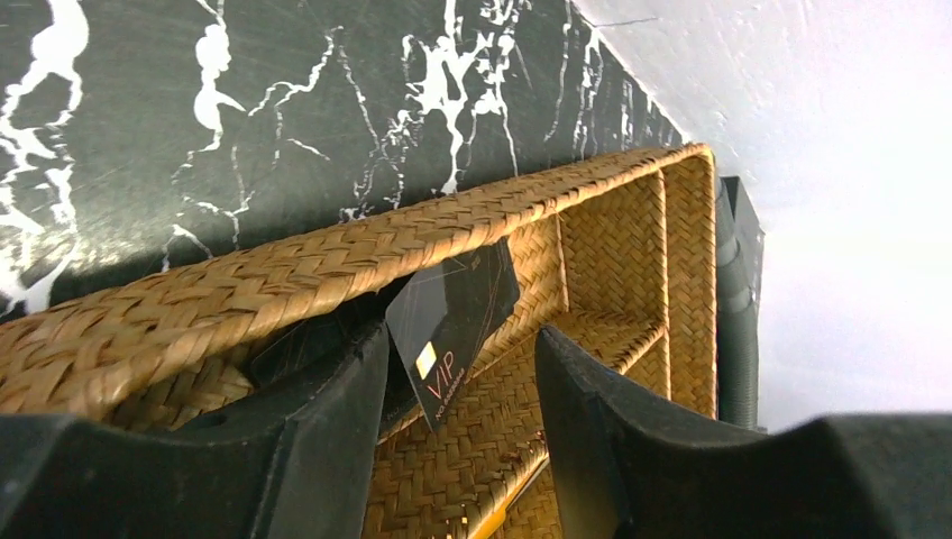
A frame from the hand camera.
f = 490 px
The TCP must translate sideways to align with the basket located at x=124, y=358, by 5.4 centimeters left.
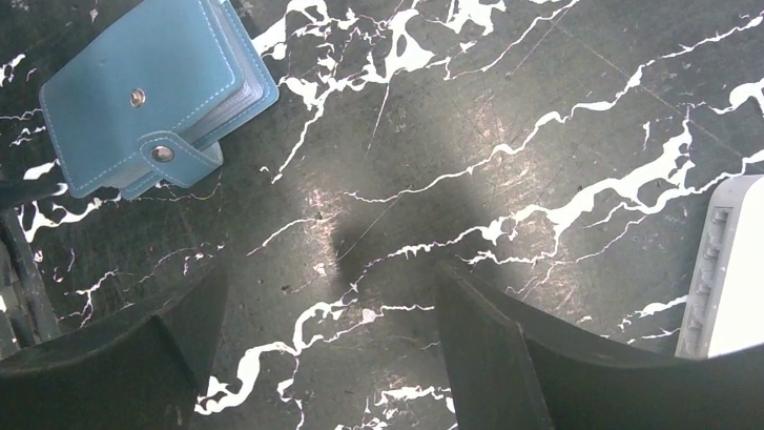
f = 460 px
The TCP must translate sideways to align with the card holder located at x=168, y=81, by 7.0 centimeters left.
